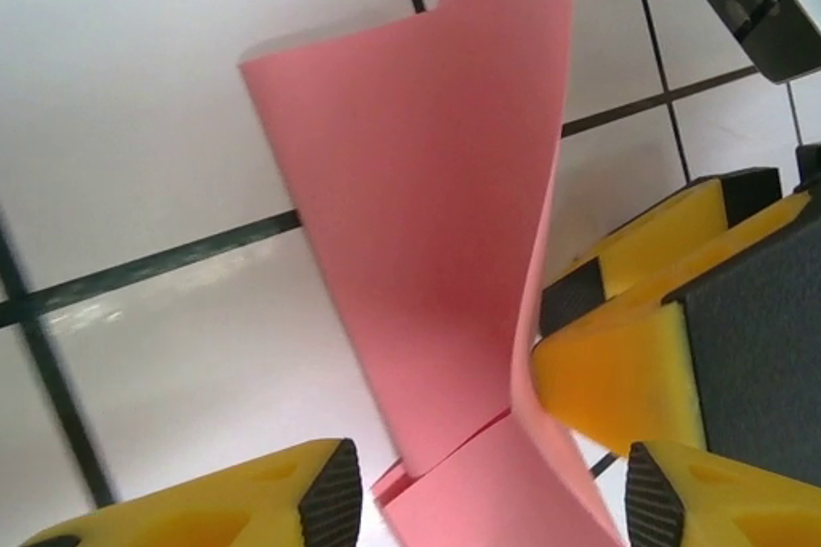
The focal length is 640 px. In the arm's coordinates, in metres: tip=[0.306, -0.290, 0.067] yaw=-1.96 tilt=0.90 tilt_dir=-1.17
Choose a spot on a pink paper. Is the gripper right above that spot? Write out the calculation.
Pink paper: pixel (440, 251)
Spot straight below the gripper: (319, 422)
Gap right in the image: about 0.031 m
Gap up in the image: about 0.039 m
Image right, in the arm's axes = (cos(yaw), sin(yaw)) = (cos(-1.96), sin(-1.96)) = (-0.379, -0.925)
Image up, in the arm's axes = (-sin(yaw), cos(yaw)) = (0.925, -0.379)
Move = gap right * image right + gap up * image up = 0.031 * (-0.379, -0.925) + 0.039 * (0.925, -0.379) = (0.024, -0.043) m
Target = tip + move = (0.306, -0.290) + (0.024, -0.043) = (0.330, -0.333) m
Length of the move = sqrt(0.024^2 + (-0.043)^2) = 0.049 m
Lined up (within 0.02 m)? 0.049 >= 0.02, so no
